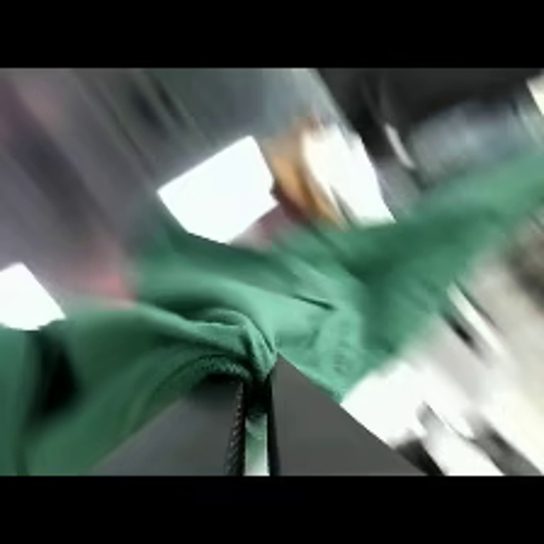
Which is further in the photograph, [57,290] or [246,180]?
[246,180]

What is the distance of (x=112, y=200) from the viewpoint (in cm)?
73.5

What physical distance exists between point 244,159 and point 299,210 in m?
0.13

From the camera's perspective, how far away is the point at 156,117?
33.44 inches

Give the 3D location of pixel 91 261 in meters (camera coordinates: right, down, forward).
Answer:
(-0.189, -0.024, 0.680)

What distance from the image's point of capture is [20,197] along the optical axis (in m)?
0.65

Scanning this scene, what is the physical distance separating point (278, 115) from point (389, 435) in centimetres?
58.7

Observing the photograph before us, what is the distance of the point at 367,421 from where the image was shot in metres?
0.87

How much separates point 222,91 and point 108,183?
34.1 centimetres

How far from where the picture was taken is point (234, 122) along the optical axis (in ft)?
3.16

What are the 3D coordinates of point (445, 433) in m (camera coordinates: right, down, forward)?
(0.308, 0.244, 0.934)

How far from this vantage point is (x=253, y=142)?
3.224 ft

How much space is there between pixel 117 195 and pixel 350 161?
474 millimetres

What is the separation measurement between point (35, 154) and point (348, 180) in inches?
21.34

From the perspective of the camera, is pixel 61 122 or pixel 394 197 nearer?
pixel 61 122

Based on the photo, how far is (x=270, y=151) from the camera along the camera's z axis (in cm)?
99.7

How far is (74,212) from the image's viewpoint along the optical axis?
690mm

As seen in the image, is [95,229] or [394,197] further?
[394,197]

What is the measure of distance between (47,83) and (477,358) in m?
0.91

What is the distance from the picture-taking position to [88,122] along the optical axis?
0.76 meters

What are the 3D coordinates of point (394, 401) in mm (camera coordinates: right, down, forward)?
(225, 193, 931)
